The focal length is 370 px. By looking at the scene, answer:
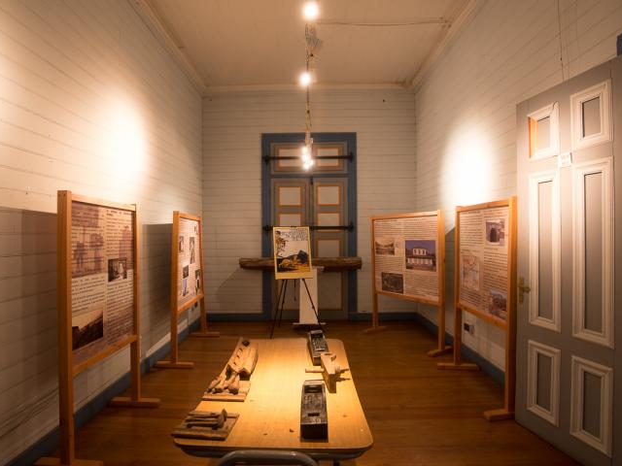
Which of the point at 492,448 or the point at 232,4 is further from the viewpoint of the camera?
the point at 232,4

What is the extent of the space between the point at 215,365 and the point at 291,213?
2.88 meters

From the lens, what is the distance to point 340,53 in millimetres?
5136

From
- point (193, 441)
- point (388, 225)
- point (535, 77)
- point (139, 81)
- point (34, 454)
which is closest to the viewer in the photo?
point (193, 441)

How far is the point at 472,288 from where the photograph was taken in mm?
3820

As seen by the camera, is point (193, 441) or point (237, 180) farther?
point (237, 180)

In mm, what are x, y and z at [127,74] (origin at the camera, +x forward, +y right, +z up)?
(3612, -1805, 1564)

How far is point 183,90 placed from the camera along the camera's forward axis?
528cm

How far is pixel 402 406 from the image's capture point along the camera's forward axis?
3.23m

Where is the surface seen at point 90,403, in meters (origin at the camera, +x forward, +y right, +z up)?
(2.96, -1.78, -1.38)

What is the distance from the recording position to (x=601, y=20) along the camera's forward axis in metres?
2.48

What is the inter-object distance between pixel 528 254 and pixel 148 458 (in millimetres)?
3053

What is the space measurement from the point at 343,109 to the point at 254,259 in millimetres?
2891

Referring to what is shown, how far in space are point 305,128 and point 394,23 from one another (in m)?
2.19

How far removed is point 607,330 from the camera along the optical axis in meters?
2.24

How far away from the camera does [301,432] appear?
56.0 inches

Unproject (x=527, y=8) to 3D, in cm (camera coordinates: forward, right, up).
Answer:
(322, 182, 190)

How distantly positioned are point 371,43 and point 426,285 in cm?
321

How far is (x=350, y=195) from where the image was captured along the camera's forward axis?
6.24 m

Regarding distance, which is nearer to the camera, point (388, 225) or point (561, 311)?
point (561, 311)

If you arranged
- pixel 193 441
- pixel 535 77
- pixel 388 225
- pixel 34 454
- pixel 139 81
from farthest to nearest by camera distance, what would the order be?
pixel 388 225
pixel 139 81
pixel 535 77
pixel 34 454
pixel 193 441

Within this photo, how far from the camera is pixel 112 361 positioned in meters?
3.31

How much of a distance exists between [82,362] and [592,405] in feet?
10.5
